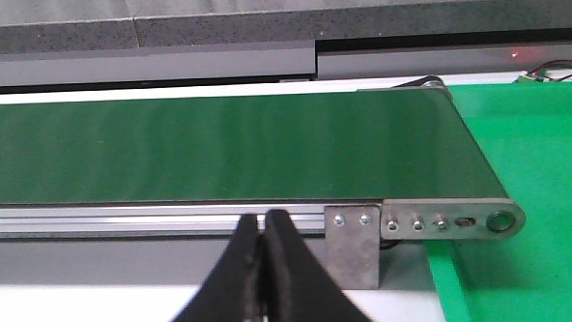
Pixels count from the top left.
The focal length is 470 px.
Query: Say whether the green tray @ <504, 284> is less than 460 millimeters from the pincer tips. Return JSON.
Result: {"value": true}
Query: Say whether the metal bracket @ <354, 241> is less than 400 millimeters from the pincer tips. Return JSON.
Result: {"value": true}
